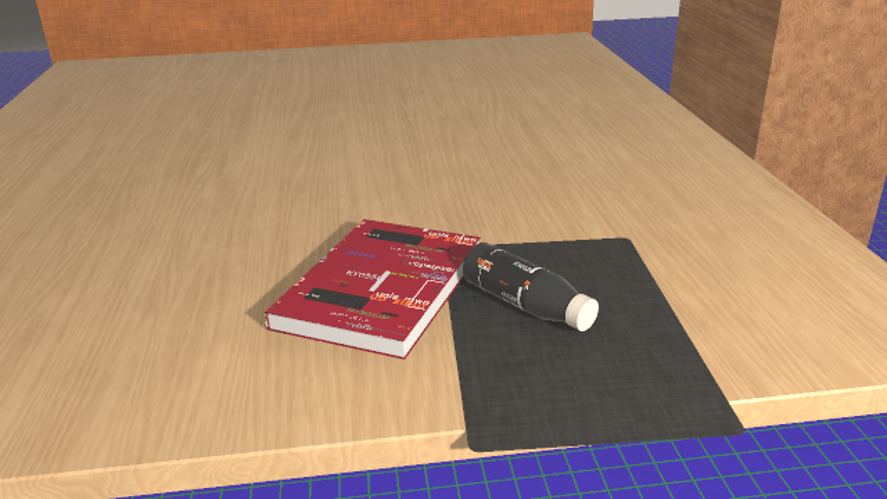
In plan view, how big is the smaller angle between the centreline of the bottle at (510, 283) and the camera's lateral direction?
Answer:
47°
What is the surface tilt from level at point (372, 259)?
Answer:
0°
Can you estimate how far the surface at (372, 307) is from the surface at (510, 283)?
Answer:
128 millimeters
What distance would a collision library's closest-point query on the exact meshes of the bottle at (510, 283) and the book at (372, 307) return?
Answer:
7 millimeters
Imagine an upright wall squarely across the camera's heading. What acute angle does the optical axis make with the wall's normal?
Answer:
28°
